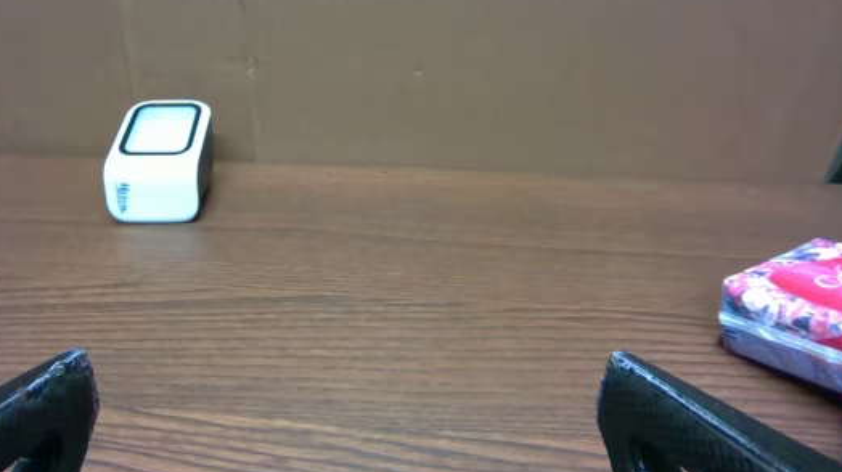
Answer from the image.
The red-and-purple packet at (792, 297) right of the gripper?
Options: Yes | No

Yes

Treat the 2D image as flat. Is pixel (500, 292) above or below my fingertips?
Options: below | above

above

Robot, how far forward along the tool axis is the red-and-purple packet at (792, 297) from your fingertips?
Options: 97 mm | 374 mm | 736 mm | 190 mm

190 mm

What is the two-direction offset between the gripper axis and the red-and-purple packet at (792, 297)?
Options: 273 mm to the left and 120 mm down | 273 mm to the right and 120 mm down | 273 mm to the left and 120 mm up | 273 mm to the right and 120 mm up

273 mm to the right and 120 mm down

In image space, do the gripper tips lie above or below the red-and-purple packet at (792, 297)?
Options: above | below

below

